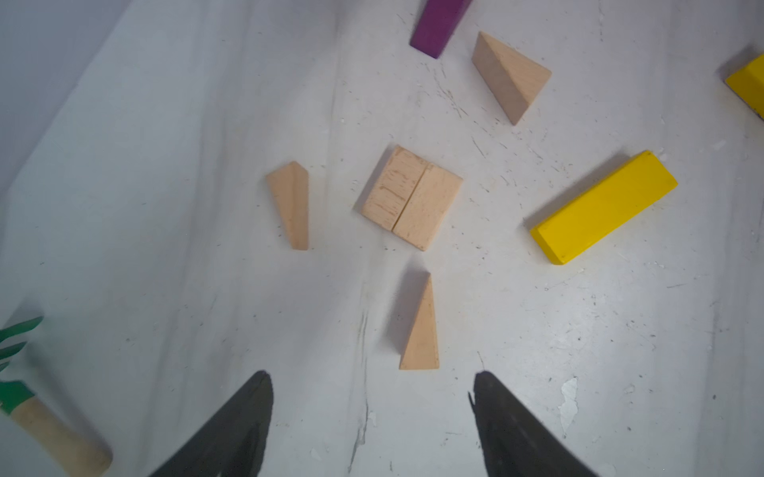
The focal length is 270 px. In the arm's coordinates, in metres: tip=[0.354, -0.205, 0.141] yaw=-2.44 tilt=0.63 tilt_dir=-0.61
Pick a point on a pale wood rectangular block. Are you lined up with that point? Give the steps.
Pale wood rectangular block: pixel (404, 167)
Where the gripper would land if lowered straight down: (403, 324)
Gap right in the image ≈ 0.005 m
Gap up in the image ≈ 0.114 m
Image right, in the arm's axes = (cos(yaw), sin(yaw)) = (cos(-2.44), sin(-2.44)) = (-0.764, -0.645)
Image up, in the arm's axes = (-sin(yaw), cos(yaw)) = (0.645, -0.764)
Move = gap right · image right + gap up · image up = 0.005 · (-0.764, -0.645) + 0.114 · (0.645, -0.764) = (0.070, -0.090) m
New position = tip + move = (0.354, -0.205) + (0.070, -0.090) = (0.424, -0.295) m
Distance to move = √(0.070² + (-0.090)²) = 0.114 m
Lined up (within 0.02 m)? 0.114 ≥ 0.02, so no
